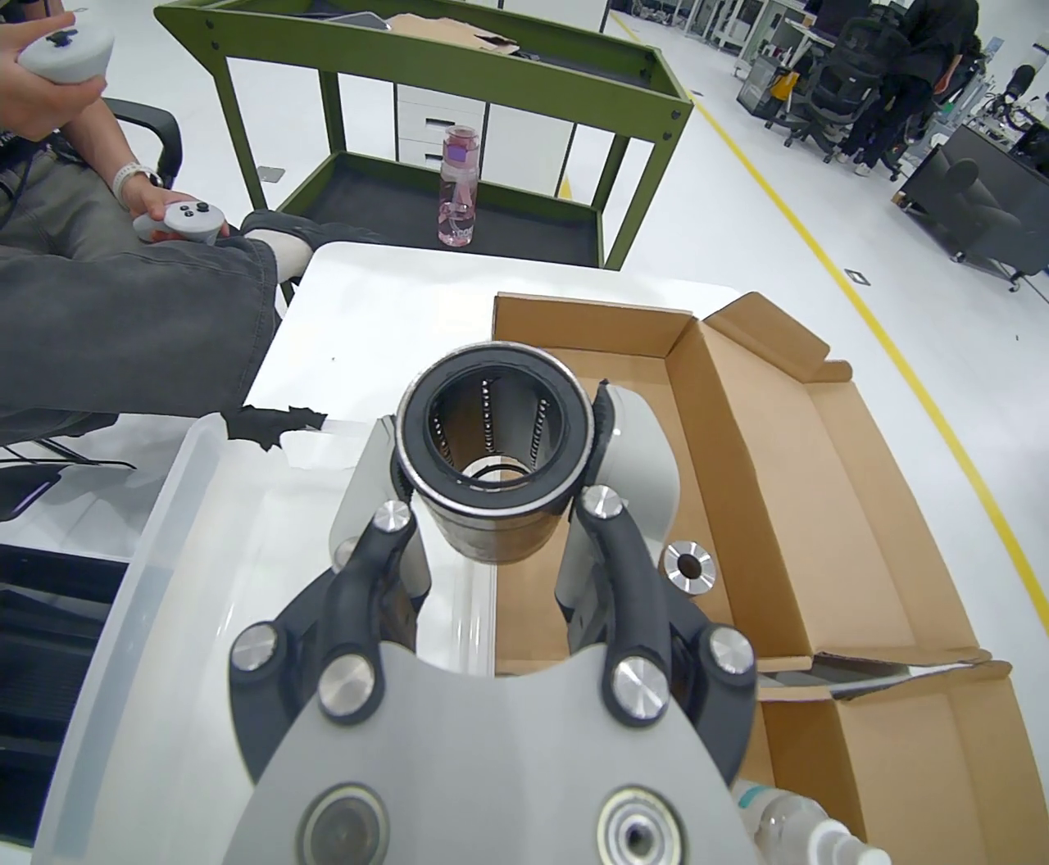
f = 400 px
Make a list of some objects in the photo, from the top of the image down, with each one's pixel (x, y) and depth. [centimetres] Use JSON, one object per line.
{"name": "brown cardboard box", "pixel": [451, 31], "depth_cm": 62.2}
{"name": "black office chair", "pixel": [843, 83], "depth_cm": 271.5}
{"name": "green utility cart", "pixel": [628, 90], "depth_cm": 49.0}
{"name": "white drawer cabinet", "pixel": [526, 151], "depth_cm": 169.4}
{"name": "pink water bottle", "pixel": [459, 169], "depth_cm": 72.4}
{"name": "brown cardboard box", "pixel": [818, 540], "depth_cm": 31.4}
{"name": "silver metal ring", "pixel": [689, 567], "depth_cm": 28.6}
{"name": "clear plastic bin", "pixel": [150, 769], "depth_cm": 21.5}

